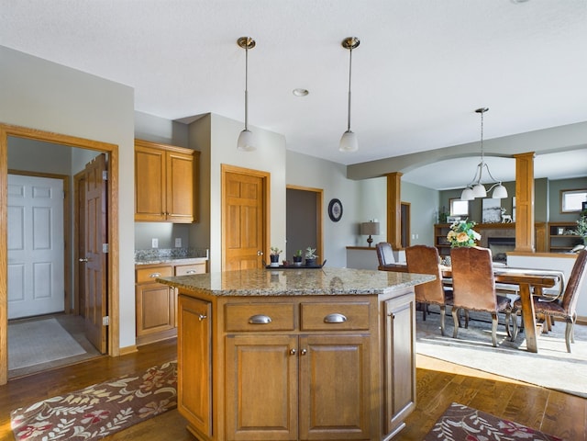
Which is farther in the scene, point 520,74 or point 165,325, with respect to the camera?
point 165,325

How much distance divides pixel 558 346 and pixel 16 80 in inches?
221

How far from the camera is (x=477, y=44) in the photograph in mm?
2588

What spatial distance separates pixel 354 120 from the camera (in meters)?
4.33

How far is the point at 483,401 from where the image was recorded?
2391 millimetres

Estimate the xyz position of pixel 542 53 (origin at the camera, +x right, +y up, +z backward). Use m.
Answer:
(2.02, 1.35, -2.71)

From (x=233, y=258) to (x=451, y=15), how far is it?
3369 mm

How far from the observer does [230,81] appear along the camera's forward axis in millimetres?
3213

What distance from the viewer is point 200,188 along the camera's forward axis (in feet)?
13.9

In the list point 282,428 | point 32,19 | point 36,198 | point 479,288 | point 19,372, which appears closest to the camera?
point 282,428

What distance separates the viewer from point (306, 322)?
1713 mm

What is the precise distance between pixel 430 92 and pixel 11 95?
3791 millimetres

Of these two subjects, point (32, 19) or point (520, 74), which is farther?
point (520, 74)

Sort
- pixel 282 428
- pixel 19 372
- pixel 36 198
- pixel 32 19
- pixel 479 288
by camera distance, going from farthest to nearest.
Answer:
pixel 36 198
pixel 479 288
pixel 19 372
pixel 32 19
pixel 282 428

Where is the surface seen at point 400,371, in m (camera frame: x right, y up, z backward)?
(0.61, -0.87, -1.91)

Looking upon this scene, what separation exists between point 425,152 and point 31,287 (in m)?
6.41

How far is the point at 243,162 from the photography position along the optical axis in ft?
14.6

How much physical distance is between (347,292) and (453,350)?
93.4 inches

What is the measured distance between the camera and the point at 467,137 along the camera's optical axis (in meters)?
5.12

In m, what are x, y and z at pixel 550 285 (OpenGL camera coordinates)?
(2.50, -0.63, -3.24)

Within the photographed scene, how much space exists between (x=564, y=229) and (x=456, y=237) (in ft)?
21.3

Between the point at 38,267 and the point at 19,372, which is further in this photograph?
the point at 38,267

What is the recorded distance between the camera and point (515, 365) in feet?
9.86
